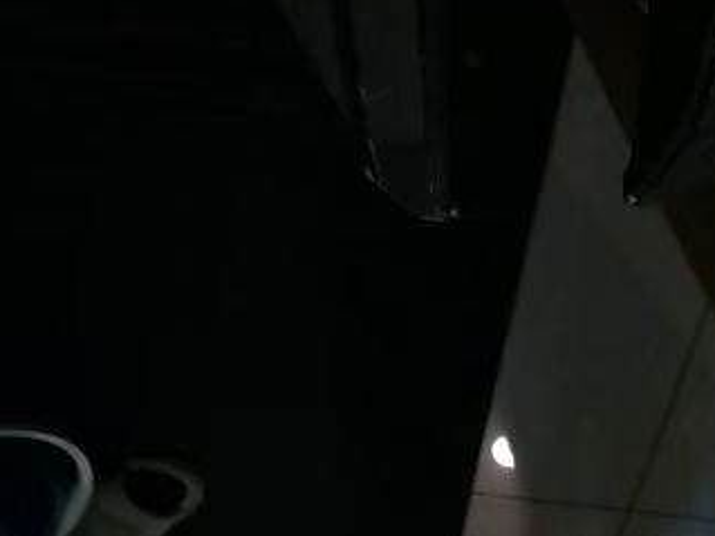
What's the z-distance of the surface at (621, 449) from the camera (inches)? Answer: 38.2
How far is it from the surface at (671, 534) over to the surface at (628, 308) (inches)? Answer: 13.5
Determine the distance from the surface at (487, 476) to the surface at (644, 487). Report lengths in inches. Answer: 7.2
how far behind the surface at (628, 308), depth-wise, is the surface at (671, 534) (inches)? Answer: 6.4
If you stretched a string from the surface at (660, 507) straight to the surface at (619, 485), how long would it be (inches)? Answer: 2.5
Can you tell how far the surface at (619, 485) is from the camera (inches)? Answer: 39.4
